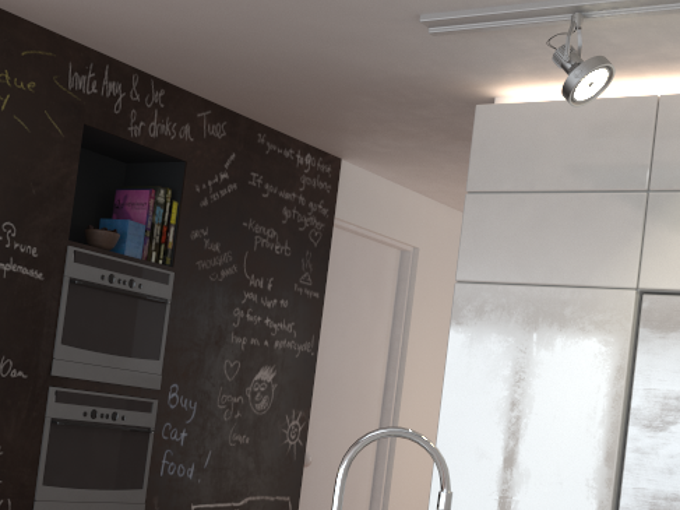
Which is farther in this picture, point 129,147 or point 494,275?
point 129,147

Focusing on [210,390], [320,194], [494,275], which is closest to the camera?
[494,275]

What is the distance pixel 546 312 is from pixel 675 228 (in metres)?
0.48

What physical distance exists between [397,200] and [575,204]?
2.20m

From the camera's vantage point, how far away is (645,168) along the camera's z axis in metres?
4.02

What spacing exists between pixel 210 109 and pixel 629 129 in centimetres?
172

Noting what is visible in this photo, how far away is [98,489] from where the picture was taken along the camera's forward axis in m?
4.49

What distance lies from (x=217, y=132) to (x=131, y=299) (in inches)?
32.7

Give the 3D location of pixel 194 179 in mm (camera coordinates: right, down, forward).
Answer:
(-577, -298, 4926)

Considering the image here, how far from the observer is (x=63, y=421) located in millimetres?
4323

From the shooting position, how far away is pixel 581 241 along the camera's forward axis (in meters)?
4.09

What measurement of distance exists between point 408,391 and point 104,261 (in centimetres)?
238

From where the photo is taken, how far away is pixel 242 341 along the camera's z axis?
17.1 feet

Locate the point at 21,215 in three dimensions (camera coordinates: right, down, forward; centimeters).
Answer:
(-108, -13, 416)

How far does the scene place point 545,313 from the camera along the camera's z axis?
13.5ft

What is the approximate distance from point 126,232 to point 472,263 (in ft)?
4.28

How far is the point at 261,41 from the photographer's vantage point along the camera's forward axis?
4136 millimetres

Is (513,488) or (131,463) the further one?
(131,463)

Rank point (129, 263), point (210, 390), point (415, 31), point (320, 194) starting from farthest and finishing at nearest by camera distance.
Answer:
1. point (320, 194)
2. point (210, 390)
3. point (129, 263)
4. point (415, 31)

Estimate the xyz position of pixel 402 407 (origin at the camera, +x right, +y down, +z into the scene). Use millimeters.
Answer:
(322, 783, 6374)

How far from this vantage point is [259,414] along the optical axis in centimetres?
532

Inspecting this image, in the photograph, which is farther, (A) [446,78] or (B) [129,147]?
(B) [129,147]

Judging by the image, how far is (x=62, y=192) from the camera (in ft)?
14.2
